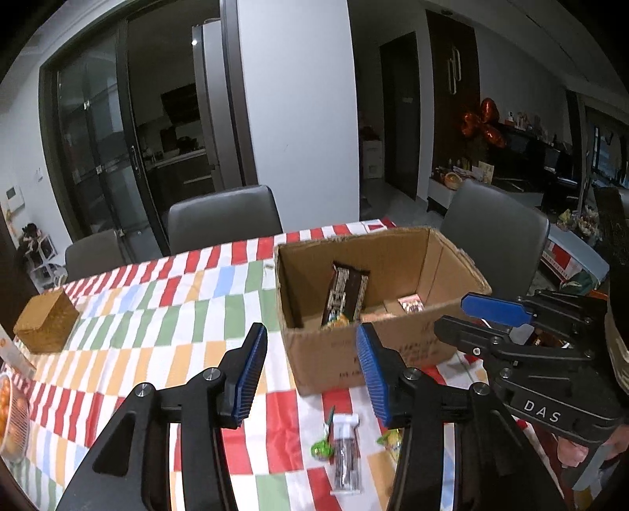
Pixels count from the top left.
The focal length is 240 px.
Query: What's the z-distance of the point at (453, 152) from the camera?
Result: around 201.4 centimeters
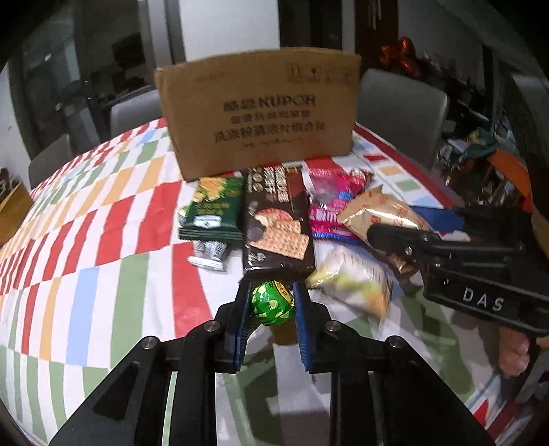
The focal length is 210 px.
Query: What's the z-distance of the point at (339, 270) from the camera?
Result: around 12.3 centimeters
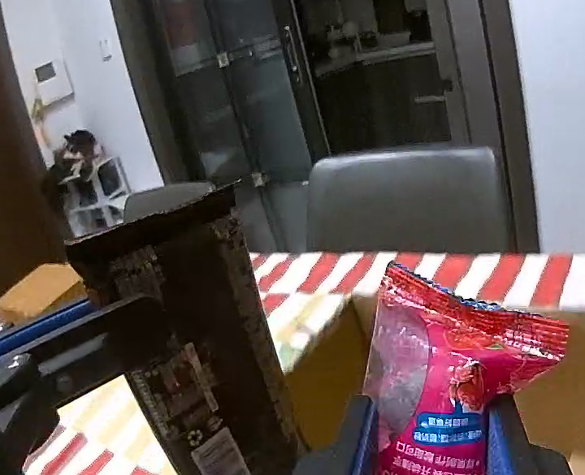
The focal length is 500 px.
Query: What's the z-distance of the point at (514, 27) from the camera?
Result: around 111.5 centimeters
